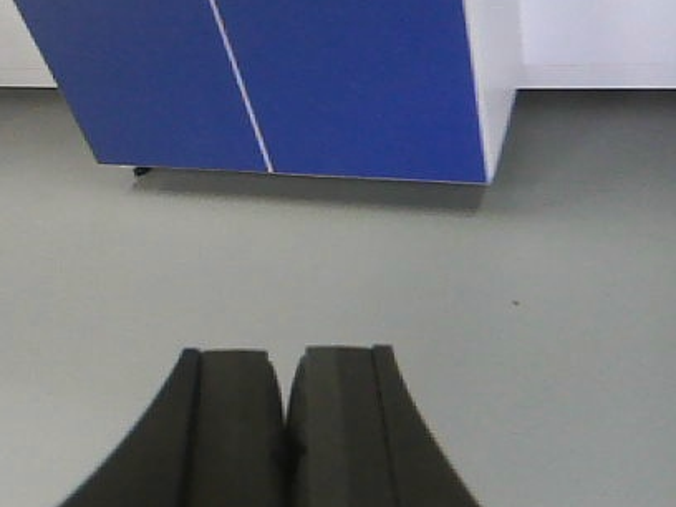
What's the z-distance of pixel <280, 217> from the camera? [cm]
147.3 cm
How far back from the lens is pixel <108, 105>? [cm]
141.7 cm
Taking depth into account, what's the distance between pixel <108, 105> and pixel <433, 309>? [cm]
67.0 cm
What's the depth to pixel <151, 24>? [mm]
1257 mm
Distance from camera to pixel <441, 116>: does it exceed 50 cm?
yes
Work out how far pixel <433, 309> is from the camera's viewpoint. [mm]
1255 mm
